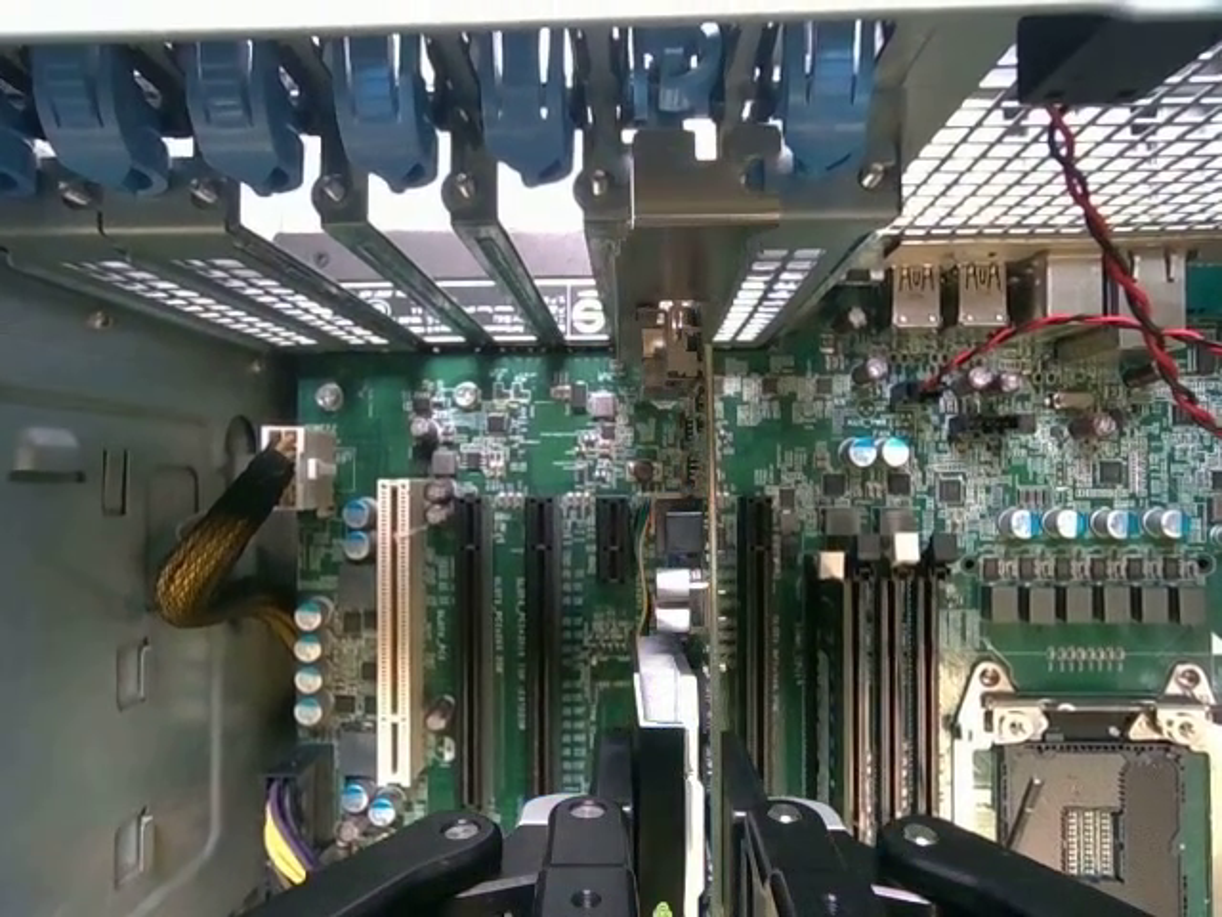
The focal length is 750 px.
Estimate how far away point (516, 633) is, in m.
0.222
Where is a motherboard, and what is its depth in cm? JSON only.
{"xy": [1070, 478], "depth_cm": 21.6}
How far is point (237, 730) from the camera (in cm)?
20.5
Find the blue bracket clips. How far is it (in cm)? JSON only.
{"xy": [526, 94], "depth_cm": 9.8}
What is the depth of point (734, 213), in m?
0.112
